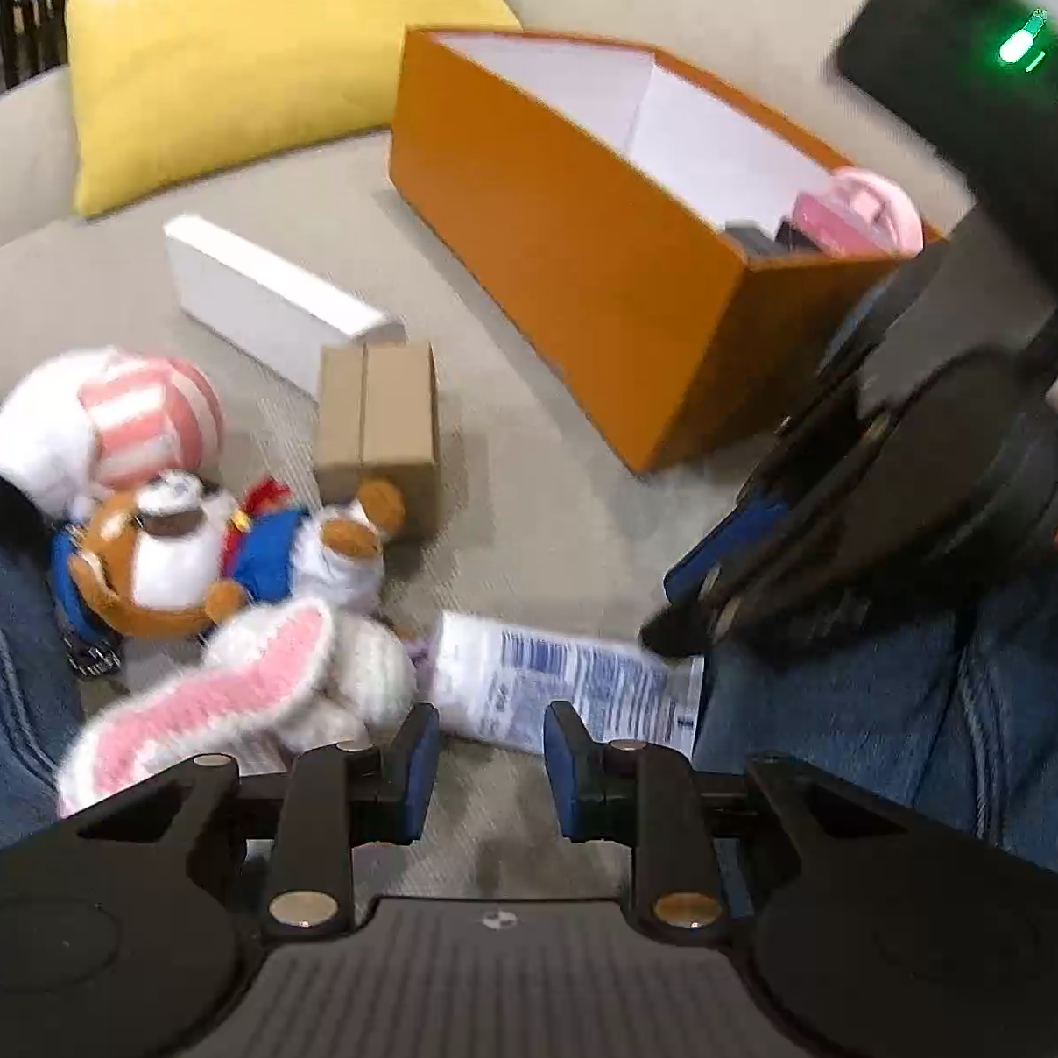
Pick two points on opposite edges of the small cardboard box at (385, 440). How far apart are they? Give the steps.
Actual size ≈ 4.2 cm
Opposite edges: (314, 443), (437, 439)
Size in pixels = √((437 − 314)² + (443 − 439)²) = 123 px
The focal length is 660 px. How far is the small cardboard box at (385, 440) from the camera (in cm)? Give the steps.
Distance = focal length × actual size ÷ size in pixels = 660 × 4.2 ÷ 123 = 22.5 cm
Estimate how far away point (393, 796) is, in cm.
9.9
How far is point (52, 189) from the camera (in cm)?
43.1
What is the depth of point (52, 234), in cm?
38.3
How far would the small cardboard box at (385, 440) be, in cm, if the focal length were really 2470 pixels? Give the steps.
Distance = focal length × actual size ÷ size in pixels = 2470 × 4.2 ÷ 123 = 84.3 cm
